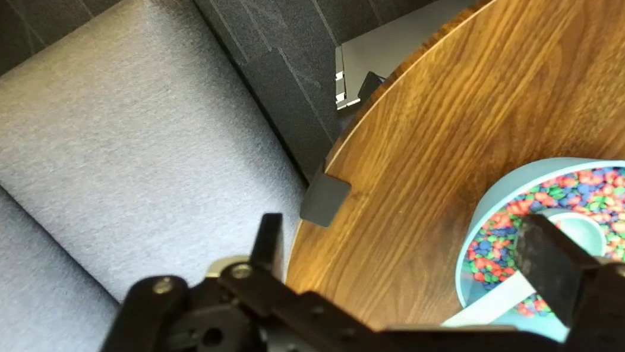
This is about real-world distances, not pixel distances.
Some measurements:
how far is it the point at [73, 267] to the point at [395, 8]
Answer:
I'd say 108.9 centimetres.
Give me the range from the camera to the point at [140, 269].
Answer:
It's roughly 116.9 centimetres from the lens.
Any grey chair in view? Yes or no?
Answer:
yes
